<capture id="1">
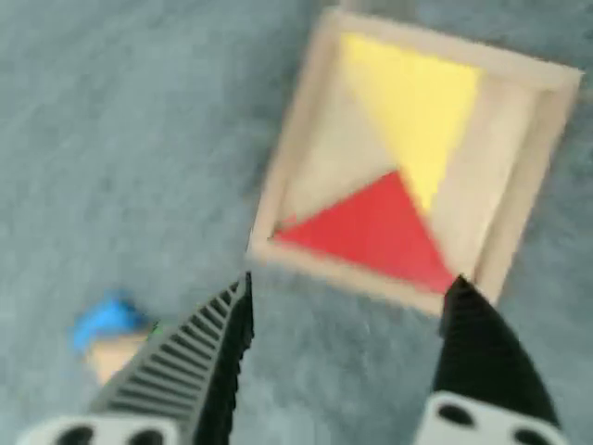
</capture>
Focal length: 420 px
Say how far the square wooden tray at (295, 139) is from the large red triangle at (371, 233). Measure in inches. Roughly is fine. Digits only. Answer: 2
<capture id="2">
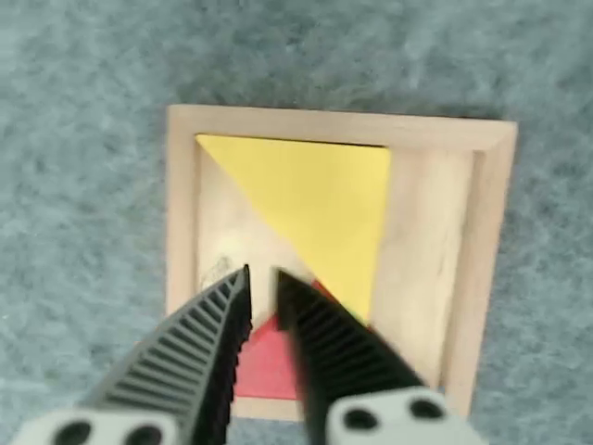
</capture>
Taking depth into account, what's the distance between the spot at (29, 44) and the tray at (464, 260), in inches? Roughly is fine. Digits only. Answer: 7
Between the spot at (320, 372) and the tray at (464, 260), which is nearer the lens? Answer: spot at (320, 372)
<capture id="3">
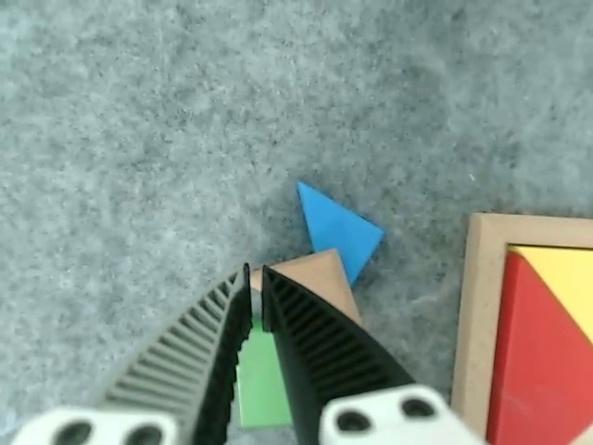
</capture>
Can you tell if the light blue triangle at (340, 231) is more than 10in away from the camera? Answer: no
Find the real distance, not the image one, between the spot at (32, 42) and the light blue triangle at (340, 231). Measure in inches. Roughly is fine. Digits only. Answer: 5
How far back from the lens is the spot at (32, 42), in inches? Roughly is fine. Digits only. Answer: 5
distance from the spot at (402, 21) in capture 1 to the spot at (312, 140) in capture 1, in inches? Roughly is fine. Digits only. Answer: 3
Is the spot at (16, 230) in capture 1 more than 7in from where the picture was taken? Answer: yes
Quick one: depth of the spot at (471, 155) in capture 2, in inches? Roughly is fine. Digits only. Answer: 6
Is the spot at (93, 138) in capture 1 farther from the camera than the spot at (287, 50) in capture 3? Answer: yes
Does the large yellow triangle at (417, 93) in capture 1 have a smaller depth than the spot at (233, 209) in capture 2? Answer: no
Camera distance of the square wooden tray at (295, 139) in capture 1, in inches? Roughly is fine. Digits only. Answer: 8
